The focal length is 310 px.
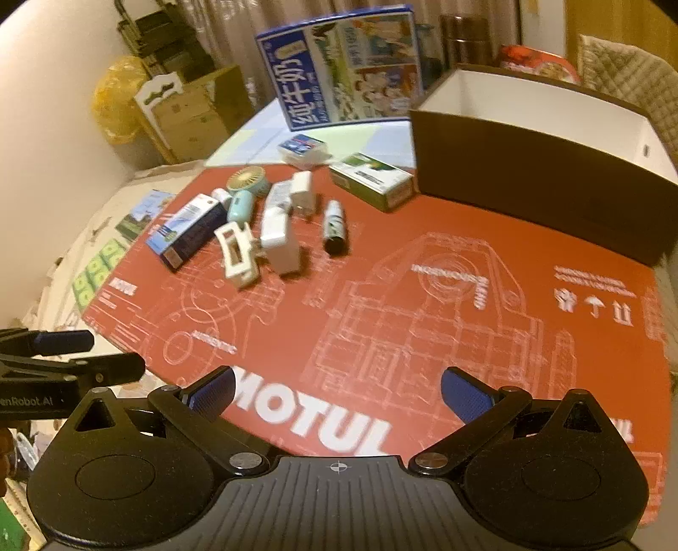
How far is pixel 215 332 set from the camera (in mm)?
331

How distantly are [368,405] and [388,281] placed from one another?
130 millimetres

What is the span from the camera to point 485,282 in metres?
0.29

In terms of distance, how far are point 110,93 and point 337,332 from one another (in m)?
1.71

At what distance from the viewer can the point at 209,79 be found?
103.4cm

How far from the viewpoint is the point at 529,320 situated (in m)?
0.26

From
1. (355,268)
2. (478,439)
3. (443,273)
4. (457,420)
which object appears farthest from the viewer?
(355,268)

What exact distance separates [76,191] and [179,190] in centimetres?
75.3

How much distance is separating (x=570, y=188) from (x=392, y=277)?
22.2cm

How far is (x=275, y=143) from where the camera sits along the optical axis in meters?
0.58

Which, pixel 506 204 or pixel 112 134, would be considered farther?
pixel 112 134

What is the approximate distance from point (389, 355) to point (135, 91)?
5.583 feet

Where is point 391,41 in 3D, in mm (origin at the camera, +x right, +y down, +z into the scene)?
(88, -414, 396)

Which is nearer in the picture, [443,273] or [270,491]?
[270,491]

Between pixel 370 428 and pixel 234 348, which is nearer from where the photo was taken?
pixel 370 428

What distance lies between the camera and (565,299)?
0.841 ft

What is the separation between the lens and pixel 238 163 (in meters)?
0.57

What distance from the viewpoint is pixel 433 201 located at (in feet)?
1.25

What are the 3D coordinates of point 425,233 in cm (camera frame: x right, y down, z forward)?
(10.0, -6.9, 35.0)

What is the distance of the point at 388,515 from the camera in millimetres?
43

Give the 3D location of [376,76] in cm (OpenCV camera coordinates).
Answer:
(6.9, -38.0, 45.8)

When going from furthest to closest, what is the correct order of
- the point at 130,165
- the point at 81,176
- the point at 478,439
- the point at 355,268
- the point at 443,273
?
1. the point at 130,165
2. the point at 81,176
3. the point at 355,268
4. the point at 443,273
5. the point at 478,439

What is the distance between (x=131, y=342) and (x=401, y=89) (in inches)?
23.05
